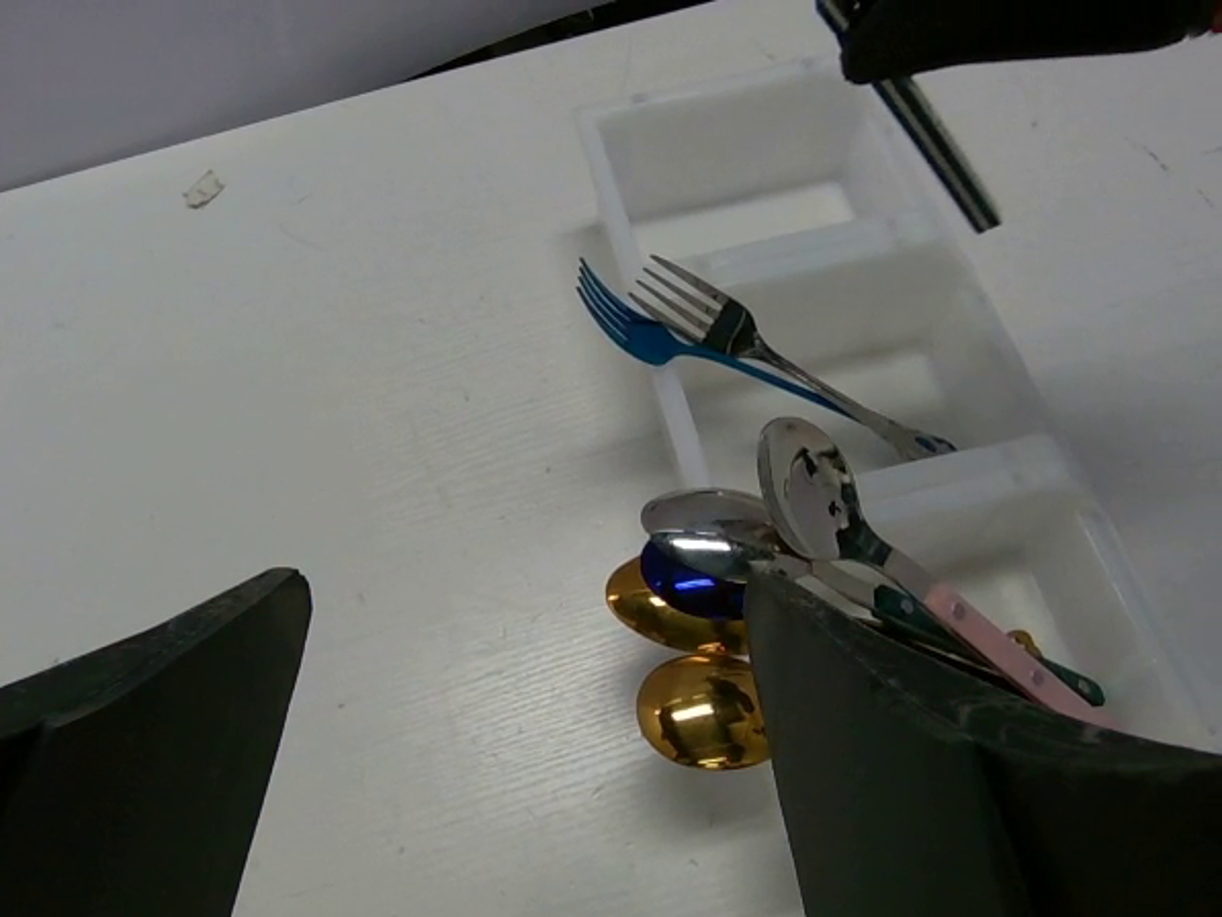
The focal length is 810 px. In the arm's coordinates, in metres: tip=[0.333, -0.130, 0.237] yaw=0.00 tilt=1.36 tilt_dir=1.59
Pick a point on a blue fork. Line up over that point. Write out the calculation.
Blue fork: pixel (641, 336)
Spot straight below the gripper: (574, 774)
Offset right in the image ≈ 0.032 m
Offset up in the image ≈ 0.161 m
Image right, in the arm's axes = (cos(yaw), sin(yaw)) = (cos(0.00), sin(0.00)) = (1.000, 0.000)
Image up, in the arm's axes = (-sin(yaw), cos(yaw)) = (0.000, 1.000)
Move = offset right × image right + offset up × image up = 0.032 × (1.000, 0.000) + 0.161 × (0.000, 1.000) = (0.032, 0.161) m
Goal = tip + move = (0.333, -0.130) + (0.032, 0.161) = (0.365, 0.031) m
Length of the move = √(0.032² + 0.161²) = 0.164 m
Lined up to begin with (within 0.02 m)? 0.164 ≥ 0.02, so no
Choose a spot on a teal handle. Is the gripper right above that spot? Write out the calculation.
Teal handle: pixel (897, 608)
Spot straight below the gripper: (574, 774)
Offset right in the image ≈ 0.125 m
Offset up in the image ≈ 0.050 m
Image right, in the arm's axes = (cos(yaw), sin(yaw)) = (cos(0.00), sin(0.00)) = (1.000, 0.000)
Image up, in the arm's axes = (-sin(yaw), cos(yaw)) = (0.000, 1.000)
Move = offset right × image right + offset up × image up = 0.125 × (1.000, 0.000) + 0.050 × (0.000, 1.000) = (0.125, 0.050) m
Goal = tip + move = (0.333, -0.130) + (0.125, 0.050) = (0.458, -0.080) m
Length of the move = √(0.125² + 0.050²) = 0.135 m
Lined up (within 0.02 m)? 0.135 ≥ 0.02, so no
